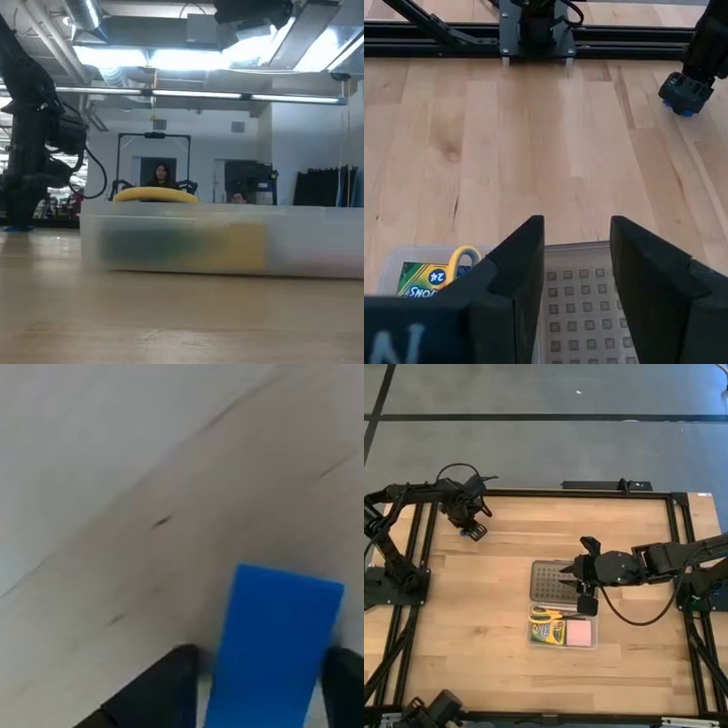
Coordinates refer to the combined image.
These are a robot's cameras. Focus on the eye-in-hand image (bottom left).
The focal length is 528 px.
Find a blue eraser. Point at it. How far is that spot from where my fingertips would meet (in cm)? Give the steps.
Where the fingertips would meet: pixel (264, 674), depth ~ 11.0 cm
Blue eraser: pixel (272, 672), depth ~ 9.7 cm
Ahead = object depth - fingertip depth = 9.7 - 11.0 = -1.3 cm
Right of the fingertips ~ 0.0 cm
Down from the fingertips ~ -0.3 cm
Total distance = sqrt(ahead**2 + right**2 + down**2) = sqrt((-1.3)**2 + 0.0**2 + (-0.3)**2) = 1.3 cm
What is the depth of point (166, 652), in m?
0.105
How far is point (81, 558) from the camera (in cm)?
9.9
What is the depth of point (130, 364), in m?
0.086
